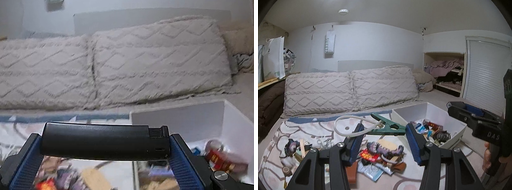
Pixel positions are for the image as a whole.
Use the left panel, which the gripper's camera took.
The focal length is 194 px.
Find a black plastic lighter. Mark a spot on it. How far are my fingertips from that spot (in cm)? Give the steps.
Where the fingertips would meet: pixel (107, 138), depth ≈ 12.9 cm
Black plastic lighter: pixel (104, 142), depth ≈ 10.7 cm
Forward = object depth − fingertip depth = 10.7 − 12.9 = -2.2 cm
Right of the fingertips ≈ -0.2 cm
Down from the fingertips ≈ -0.4 cm
Total distance = √(forward² + right² + down²) = √((-2.2)² + (-0.2)² + (-0.4)²) = 2.2 cm
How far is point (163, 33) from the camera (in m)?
0.879
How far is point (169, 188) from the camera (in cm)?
28.6
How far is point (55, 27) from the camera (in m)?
1.308
